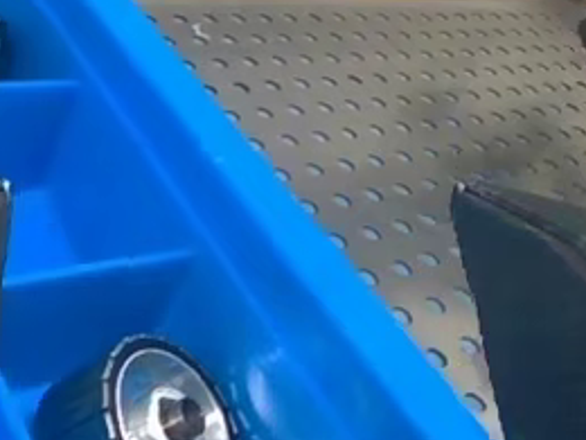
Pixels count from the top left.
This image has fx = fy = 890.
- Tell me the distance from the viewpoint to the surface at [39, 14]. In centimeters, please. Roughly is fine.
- 22 cm.
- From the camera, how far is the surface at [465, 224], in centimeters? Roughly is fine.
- Close to 11 cm.
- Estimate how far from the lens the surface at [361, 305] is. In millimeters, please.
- About 169 mm.
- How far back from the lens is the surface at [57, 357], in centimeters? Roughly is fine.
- 18 cm.
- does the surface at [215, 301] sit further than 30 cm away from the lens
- No
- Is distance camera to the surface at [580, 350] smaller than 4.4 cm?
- No
